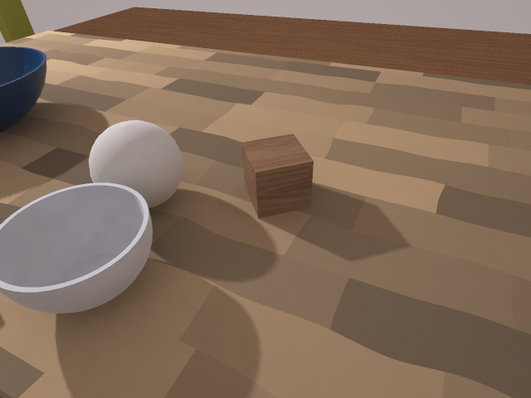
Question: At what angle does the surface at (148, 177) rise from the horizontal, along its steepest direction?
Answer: 77°

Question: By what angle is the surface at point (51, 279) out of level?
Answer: 42°

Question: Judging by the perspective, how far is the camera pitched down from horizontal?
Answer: 39°

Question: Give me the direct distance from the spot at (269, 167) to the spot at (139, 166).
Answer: 0.087 m

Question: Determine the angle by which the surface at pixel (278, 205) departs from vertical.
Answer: 0°

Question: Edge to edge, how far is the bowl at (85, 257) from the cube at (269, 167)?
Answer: 0.073 m

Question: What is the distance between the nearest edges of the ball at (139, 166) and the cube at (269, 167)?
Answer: 0.046 m

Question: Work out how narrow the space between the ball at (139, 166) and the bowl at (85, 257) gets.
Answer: 0.005 m

